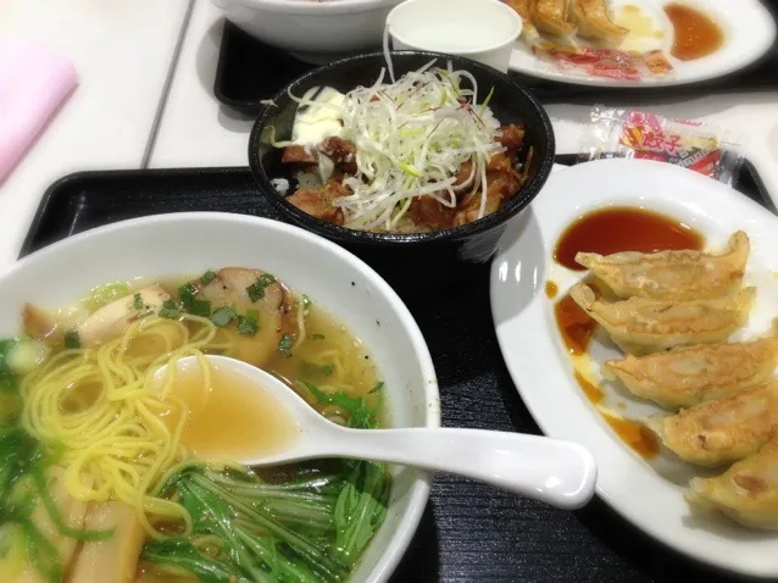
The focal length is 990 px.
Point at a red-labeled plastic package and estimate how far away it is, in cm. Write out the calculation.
Pixel: (662, 142)
Endpoints: (587, 129), (742, 156)
Size in pixels = sqrt((742 - 587)^2 + (156 - 129)^2) = 157 px
Physical size ≈ 8.5 cm
Depth = focal length * physical size / size in pixels = 990 * 8.5 / 157 = 53.6 cm
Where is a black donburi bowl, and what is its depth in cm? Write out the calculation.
Pixel: (407, 246)
Endpoints: (249, 144), (537, 193)
Size in pixels = sqrt((537 - 249)^2 + (193 - 144)^2) = 292 px
Physical size ≈ 13.0 cm
Depth = focal length * physical size / size in pixels = 990 * 13.0 / 292 = 44.1 cm
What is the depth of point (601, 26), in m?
0.596
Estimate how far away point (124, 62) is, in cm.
61.5
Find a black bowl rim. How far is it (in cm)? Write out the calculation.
Pixel: (400, 238)
Endpoints: (249, 167), (551, 162)
Size in pixels = sqrt((551 - 249)^2 + (167 - 162)^2) = 302 px
Physical size ≈ 12.9 cm
Depth = focal length * physical size / size in pixels = 990 * 12.9 / 302 = 42.3 cm
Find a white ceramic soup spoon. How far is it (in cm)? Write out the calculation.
Pixel: (423, 447)
Endpoints: (156, 373), (592, 483)
Size in pixels = sqrt((592 - 156)^2 + (483 - 373)^2) = 450 px
Physical size ≈ 15.0 cm
Depth = focal length * physical size / size in pixels = 990 * 15.0 / 450 = 33.0 cm
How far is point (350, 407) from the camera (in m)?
0.386
